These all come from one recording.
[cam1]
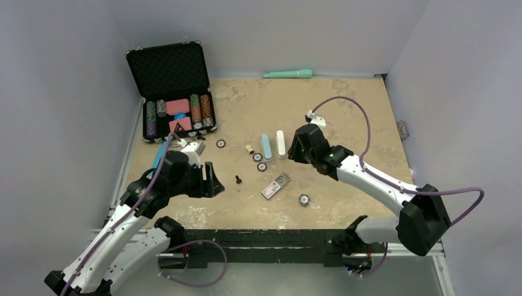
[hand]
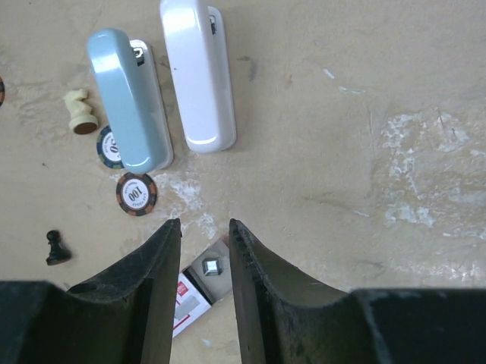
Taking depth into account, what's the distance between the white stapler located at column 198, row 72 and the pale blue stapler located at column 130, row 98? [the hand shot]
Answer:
0.053 m.
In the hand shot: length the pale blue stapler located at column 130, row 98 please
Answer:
0.101 m.
